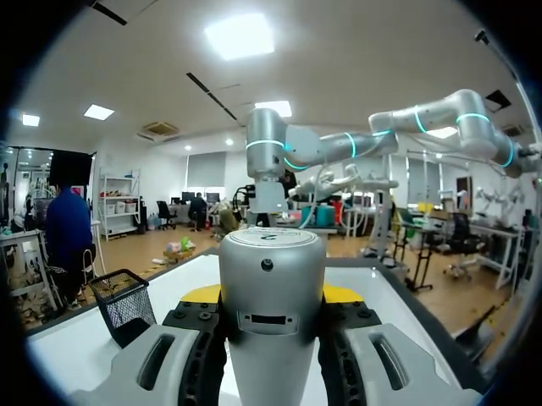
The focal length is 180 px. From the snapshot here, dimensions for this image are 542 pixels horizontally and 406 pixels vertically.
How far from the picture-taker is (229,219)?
362.8 centimetres

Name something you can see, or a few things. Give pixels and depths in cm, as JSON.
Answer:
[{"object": "probe", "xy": [271, 279], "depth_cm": 6.8}]

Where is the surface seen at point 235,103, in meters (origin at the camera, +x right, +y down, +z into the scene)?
(-0.697, -1.871, 2.714)

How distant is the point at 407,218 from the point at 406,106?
1.977 meters

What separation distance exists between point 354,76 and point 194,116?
298.4 cm

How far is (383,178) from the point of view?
5.475 ft

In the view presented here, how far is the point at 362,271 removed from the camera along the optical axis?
482 millimetres

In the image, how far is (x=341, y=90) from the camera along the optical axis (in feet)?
7.020

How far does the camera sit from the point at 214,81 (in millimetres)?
1970

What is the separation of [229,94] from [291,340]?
3085mm

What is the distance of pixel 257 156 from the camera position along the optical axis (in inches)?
16.49

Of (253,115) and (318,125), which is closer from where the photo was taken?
(253,115)

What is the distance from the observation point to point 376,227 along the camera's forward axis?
1897mm

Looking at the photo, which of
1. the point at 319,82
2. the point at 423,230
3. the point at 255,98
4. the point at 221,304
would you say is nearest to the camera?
the point at 221,304

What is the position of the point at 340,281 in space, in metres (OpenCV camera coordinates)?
(0.174, 0.191, 0.428)

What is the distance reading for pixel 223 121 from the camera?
11.272ft

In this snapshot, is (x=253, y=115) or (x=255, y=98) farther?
(x=255, y=98)

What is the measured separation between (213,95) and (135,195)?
344.2 centimetres
